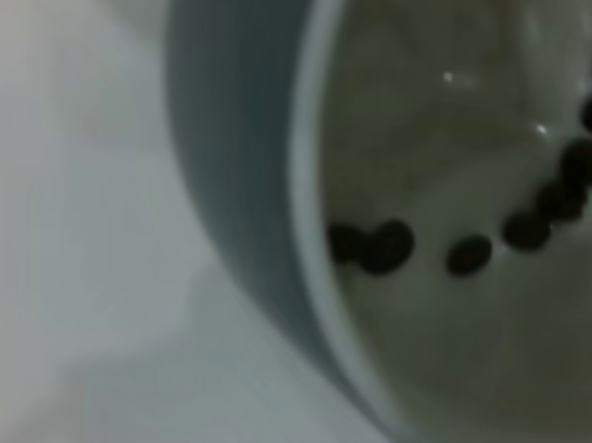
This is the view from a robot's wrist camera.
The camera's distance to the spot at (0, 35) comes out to 15.0 cm.
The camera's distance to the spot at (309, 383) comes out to 17.7 cm.
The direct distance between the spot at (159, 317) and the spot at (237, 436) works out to 3.0 cm.
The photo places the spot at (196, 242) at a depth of 16.5 cm.
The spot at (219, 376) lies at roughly 17.3 cm from the camera.
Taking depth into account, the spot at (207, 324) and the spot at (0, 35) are 6.2 cm apart.
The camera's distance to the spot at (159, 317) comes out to 16.7 cm.
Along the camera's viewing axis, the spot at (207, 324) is 17.0 cm out.
